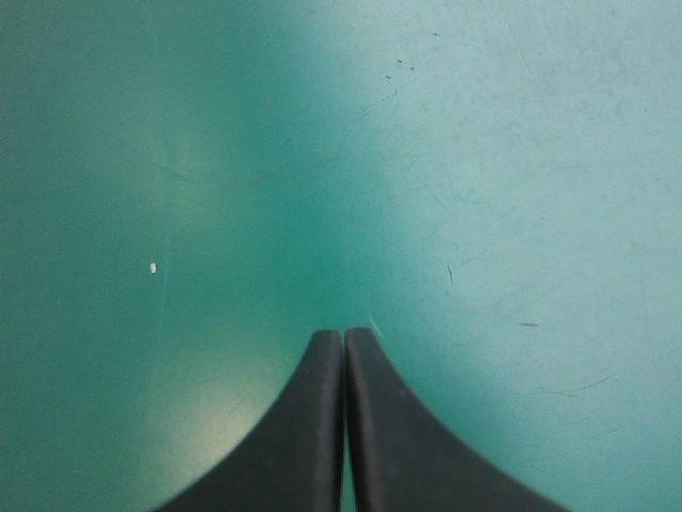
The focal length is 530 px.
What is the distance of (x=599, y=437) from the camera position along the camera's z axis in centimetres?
27.6

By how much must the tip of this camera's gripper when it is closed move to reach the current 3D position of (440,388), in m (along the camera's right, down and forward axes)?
(0.057, 0.058, 0.176)

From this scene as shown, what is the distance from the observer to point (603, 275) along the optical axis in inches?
11.59

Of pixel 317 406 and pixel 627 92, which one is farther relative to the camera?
pixel 627 92

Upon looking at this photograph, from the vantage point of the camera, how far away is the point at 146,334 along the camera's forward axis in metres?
0.34

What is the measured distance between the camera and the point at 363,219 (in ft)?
1.08

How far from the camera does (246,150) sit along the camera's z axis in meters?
0.36

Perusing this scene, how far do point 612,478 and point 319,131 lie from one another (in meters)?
0.26

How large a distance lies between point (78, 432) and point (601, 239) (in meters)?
0.33

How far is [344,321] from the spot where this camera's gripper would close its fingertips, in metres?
0.20

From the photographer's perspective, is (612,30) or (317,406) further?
(612,30)

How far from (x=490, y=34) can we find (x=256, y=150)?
0.560ft

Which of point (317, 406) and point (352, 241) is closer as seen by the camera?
point (317, 406)

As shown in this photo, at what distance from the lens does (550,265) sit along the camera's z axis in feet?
0.99

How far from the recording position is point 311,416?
0.08 metres

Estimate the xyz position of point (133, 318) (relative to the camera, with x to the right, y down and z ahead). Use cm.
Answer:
(-13.0, 5.7, 34.2)

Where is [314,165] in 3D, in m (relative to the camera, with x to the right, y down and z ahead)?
(-0.014, -0.042, 0.344)

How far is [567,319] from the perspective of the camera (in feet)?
0.96

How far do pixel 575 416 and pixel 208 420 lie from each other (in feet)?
0.68

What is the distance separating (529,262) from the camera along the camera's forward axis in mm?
304

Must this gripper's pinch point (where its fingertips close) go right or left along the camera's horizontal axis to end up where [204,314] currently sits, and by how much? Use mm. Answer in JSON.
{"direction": "left", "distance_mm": 85}

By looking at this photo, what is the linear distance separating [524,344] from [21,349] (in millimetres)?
318

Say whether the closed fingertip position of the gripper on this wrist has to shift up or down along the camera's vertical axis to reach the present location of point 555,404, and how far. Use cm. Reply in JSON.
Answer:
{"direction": "down", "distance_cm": 6.2}

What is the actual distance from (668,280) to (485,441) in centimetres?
13.2

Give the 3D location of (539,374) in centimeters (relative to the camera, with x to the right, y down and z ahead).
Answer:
(11.1, 7.9, 28.9)
